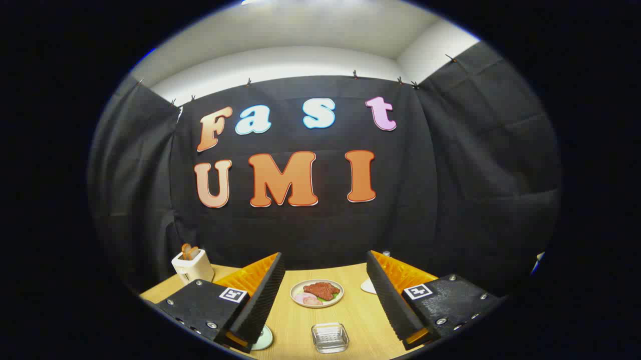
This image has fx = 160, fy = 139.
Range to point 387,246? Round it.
roughly 86 centimetres

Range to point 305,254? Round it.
roughly 80 centimetres

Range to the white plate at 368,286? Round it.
roughly 51 centimetres

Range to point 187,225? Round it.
roughly 77 centimetres

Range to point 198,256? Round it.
roughly 47 centimetres

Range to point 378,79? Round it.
roughly 91 centimetres

